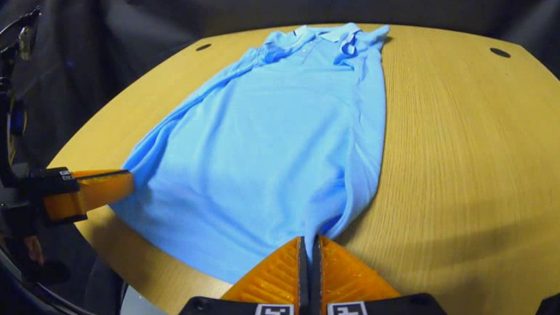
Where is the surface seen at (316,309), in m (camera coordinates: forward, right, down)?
(0.074, 0.012, 0.070)

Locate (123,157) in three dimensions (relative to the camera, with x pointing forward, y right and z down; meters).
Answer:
(0.330, -0.269, 0.006)

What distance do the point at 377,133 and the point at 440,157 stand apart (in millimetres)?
76

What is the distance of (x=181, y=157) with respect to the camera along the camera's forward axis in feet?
0.937

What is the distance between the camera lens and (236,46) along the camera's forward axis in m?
0.561

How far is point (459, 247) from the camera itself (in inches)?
5.23

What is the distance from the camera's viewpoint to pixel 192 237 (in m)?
0.203

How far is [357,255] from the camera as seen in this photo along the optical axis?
0.159 metres

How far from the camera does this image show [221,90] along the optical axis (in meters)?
0.382

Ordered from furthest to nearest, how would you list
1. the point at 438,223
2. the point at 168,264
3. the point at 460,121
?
1. the point at 460,121
2. the point at 168,264
3. the point at 438,223

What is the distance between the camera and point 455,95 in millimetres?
248

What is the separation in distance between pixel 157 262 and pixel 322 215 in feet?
0.580

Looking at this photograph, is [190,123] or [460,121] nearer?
[460,121]

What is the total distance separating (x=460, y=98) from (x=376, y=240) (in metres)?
0.255

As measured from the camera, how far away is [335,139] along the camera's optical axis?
0.245 metres

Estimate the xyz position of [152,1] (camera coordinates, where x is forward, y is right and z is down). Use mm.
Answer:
(552, -493, -611)

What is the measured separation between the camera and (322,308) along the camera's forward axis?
0.241 feet

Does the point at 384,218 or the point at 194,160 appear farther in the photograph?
the point at 194,160

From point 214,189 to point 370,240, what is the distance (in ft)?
0.531

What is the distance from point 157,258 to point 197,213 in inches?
2.93

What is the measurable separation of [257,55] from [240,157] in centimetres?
29.1

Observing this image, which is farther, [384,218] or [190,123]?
[190,123]

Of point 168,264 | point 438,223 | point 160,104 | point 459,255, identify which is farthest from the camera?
point 160,104
